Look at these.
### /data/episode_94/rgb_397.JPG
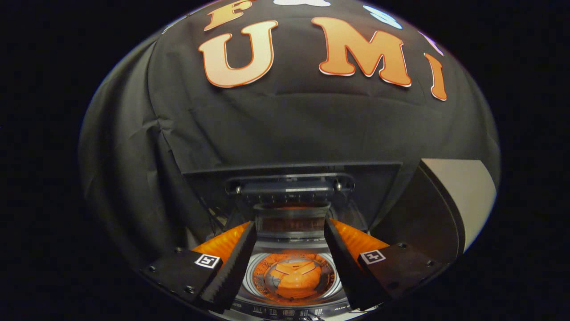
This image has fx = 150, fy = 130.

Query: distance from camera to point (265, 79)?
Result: ~381 mm
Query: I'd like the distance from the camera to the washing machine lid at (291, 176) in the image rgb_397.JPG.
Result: ~177 mm
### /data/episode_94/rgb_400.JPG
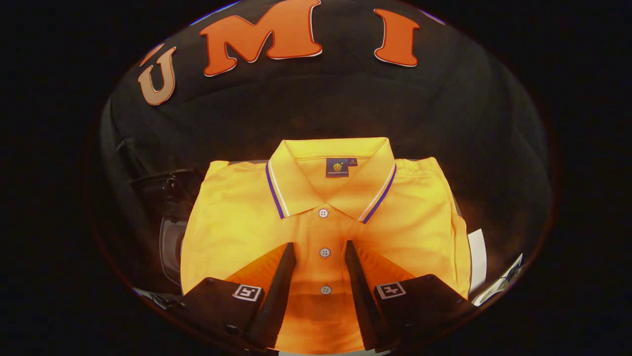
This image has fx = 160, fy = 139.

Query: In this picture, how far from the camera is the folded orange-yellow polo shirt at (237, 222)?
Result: ~170 mm
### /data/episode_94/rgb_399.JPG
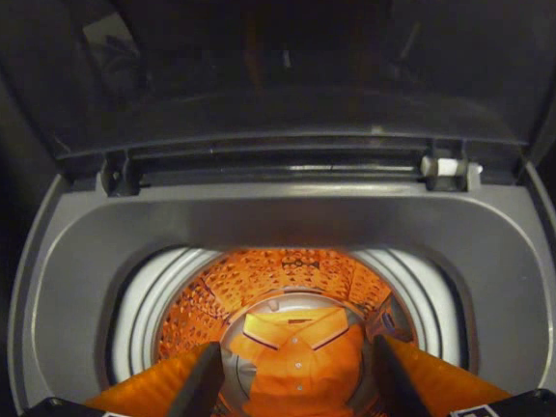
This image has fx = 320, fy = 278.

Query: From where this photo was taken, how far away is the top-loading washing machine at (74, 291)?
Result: ~183 mm
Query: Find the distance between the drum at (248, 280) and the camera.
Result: ~227 mm
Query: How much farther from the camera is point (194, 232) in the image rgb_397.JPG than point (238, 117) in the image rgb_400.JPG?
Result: 240 mm
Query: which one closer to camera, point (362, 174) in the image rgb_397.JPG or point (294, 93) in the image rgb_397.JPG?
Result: Point (362, 174) in the image rgb_397.JPG
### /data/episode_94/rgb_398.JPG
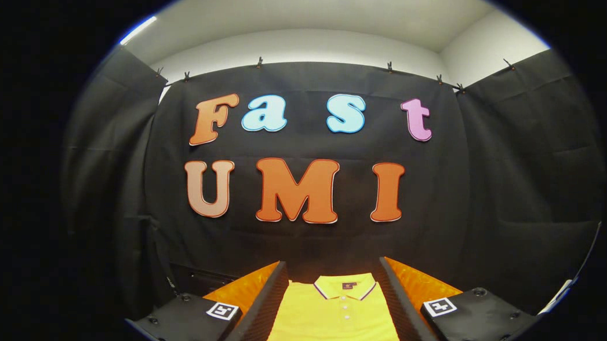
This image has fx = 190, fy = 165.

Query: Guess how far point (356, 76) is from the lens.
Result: ~902 mm
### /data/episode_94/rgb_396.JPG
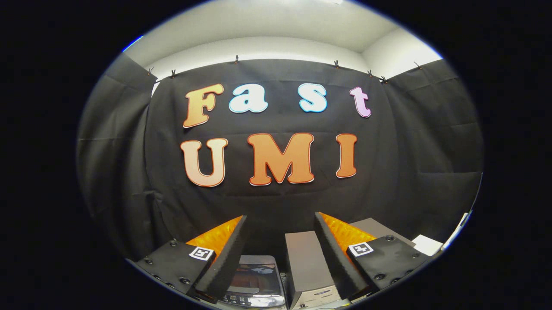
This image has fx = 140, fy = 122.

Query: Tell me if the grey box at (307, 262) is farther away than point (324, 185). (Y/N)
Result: N
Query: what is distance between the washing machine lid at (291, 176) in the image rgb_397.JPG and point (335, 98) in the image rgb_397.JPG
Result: ~368 mm
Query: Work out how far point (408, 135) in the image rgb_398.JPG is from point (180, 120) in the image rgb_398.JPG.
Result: ~1227 mm
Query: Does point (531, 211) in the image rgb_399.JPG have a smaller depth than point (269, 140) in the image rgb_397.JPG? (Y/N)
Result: Y
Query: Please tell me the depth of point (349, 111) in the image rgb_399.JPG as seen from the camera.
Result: ~160 mm
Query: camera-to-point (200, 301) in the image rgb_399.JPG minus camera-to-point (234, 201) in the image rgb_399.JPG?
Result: ~37 mm
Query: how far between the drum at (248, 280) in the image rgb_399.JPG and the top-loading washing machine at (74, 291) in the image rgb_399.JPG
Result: ~130 mm
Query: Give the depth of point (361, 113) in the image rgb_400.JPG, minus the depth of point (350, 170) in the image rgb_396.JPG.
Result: -268 mm
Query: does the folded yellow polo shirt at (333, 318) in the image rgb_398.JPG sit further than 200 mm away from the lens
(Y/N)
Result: Y
